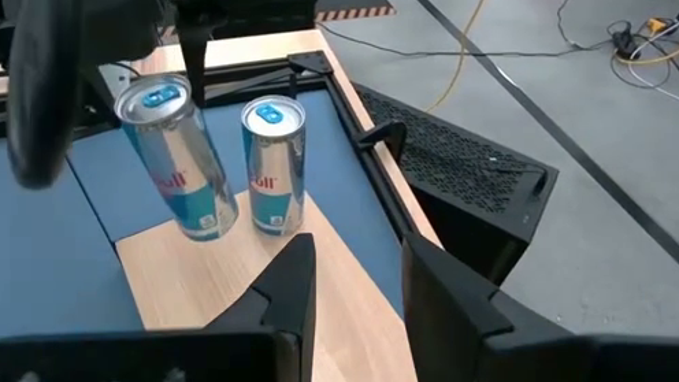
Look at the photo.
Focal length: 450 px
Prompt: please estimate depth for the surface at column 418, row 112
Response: 108.9 cm.

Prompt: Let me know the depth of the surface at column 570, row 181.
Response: 175.8 cm.

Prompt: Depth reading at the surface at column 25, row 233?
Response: 47.3 cm.

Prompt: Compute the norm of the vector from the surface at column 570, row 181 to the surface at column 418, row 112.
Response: 98.3 cm.

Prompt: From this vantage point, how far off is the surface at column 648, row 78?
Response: 229.3 cm.

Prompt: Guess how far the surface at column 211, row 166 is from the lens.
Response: 32.1 cm.

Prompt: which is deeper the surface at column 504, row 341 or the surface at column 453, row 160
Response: The surface at column 453, row 160.

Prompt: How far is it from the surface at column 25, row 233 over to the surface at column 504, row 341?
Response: 55.2 cm.

